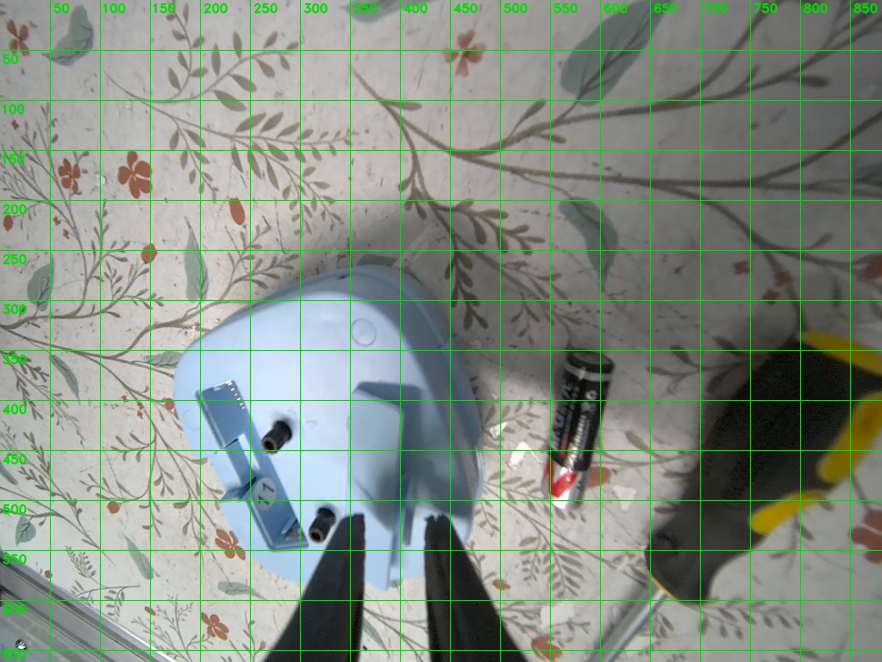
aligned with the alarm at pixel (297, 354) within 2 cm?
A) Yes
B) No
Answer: B)
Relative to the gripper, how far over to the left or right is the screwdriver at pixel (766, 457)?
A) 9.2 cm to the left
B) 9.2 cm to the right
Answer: B)
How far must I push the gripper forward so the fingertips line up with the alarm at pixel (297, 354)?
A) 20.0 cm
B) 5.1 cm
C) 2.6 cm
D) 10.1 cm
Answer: C)
